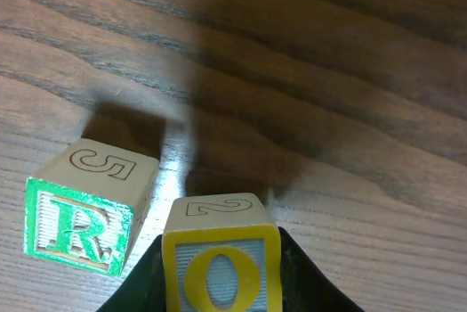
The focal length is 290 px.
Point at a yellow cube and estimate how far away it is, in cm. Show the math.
Location: (221, 235)
Edge pixels: (163, 254), (280, 252)
Span in pixels = √((280 - 163)² + (254 - 252)²) = 117 px
Physical span ≈ 3.2 cm
Depth = focal length · physical span / span in pixels = 290 · 3.2 / 117 = 7.9 cm
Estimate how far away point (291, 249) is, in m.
0.08
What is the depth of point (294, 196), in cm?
10.8
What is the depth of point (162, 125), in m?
0.10
